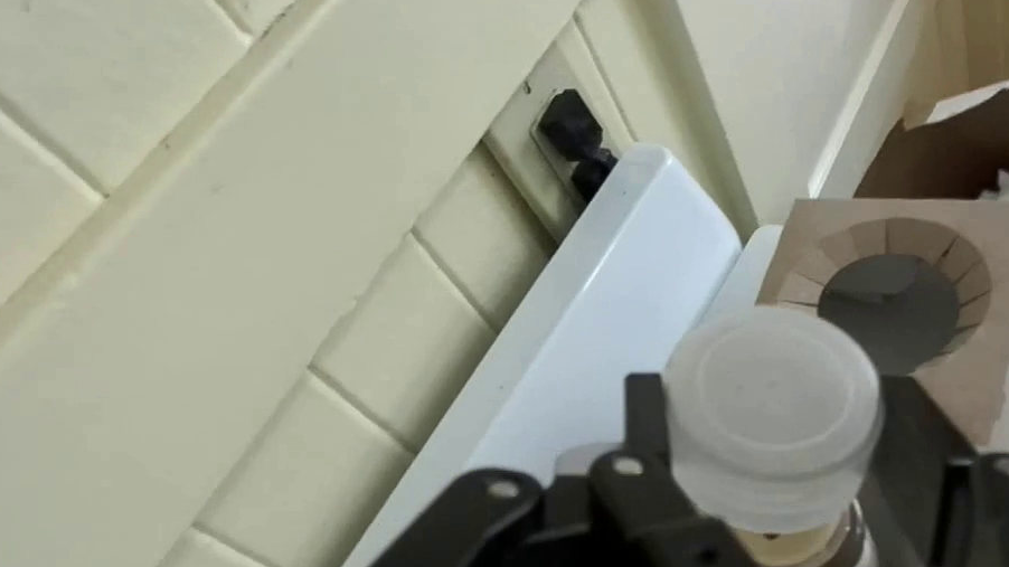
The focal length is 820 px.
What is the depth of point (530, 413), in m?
0.416
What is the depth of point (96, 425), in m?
0.287
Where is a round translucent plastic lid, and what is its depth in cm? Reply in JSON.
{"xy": [772, 378], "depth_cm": 16.7}
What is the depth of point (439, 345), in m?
0.441
